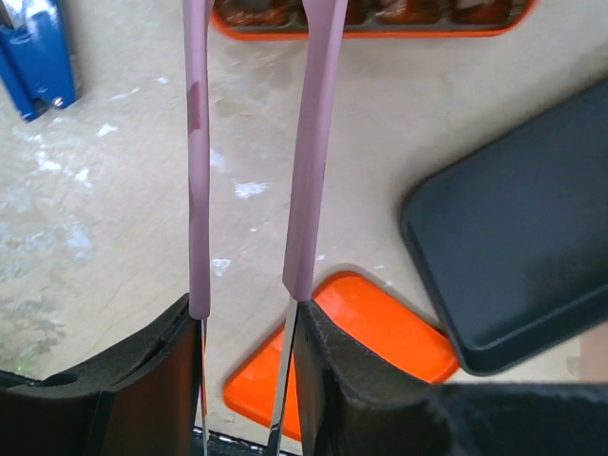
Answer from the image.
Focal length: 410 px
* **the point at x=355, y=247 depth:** 14 inches
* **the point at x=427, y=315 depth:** 16 inches
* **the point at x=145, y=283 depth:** 13 inches
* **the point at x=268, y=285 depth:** 14 inches
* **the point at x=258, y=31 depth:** 8 inches
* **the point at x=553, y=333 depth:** 17 inches
